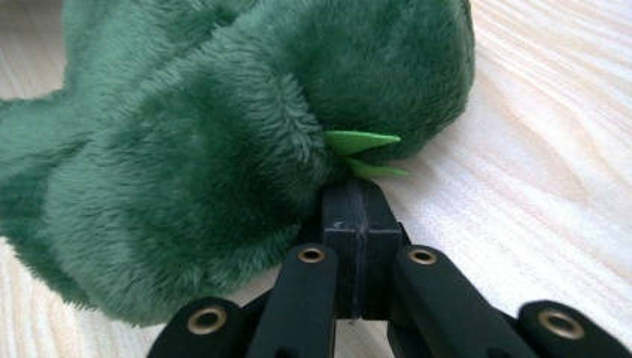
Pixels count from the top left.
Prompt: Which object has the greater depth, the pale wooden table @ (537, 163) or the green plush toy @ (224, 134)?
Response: the pale wooden table

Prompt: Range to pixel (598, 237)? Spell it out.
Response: ten centimetres

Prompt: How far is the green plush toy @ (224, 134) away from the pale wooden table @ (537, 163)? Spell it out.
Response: eleven centimetres

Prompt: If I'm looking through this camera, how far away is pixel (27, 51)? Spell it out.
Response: nineteen centimetres

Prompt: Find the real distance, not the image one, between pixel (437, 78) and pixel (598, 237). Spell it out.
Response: seven centimetres

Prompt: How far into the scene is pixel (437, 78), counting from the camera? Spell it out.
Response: ten centimetres

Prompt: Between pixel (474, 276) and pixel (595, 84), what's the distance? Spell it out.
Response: nine centimetres

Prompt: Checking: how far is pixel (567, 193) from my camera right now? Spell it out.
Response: eleven centimetres

